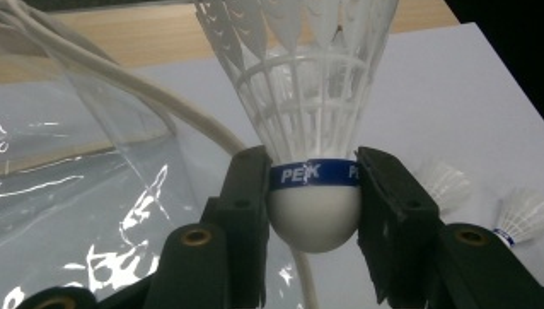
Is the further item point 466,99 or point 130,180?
point 466,99

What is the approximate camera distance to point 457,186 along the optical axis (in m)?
0.381

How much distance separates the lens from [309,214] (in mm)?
86

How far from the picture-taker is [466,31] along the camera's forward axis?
1.933 ft

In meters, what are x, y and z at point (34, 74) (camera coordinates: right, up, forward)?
(-0.228, 0.077, 0.355)

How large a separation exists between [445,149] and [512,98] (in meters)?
0.181

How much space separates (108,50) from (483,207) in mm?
474

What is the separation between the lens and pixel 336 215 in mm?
87

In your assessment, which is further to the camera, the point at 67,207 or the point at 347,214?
the point at 67,207

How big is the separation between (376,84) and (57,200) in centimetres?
38.1

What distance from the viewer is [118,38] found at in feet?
1.381

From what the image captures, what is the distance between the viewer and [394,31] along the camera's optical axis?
1.872 feet

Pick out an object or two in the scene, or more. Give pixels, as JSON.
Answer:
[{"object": "white handle strap", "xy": [86, 60]}, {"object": "blue band", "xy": [312, 174]}]

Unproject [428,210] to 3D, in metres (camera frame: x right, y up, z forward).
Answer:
(0.031, -0.011, 0.074)

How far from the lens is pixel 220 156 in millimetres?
373

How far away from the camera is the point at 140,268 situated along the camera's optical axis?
30.9 cm

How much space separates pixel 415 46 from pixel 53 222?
0.501 meters

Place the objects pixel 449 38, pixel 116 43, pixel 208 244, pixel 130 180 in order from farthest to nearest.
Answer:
pixel 449 38 > pixel 116 43 > pixel 130 180 > pixel 208 244
